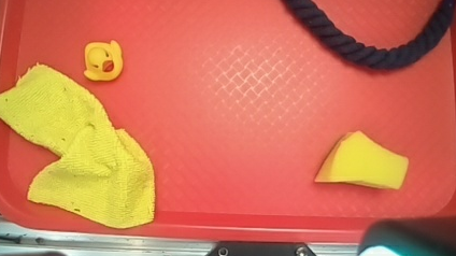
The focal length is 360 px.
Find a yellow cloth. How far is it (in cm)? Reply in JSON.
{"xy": [83, 152], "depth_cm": 26.2}
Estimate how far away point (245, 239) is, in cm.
27.4
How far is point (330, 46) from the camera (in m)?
0.294
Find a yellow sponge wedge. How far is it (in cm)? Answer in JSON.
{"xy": [362, 162], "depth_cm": 26.2}
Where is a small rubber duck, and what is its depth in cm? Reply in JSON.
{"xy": [103, 60], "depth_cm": 27.9}
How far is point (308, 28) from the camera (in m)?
0.300
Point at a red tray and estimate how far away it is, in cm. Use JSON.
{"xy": [223, 227], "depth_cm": 27.3}
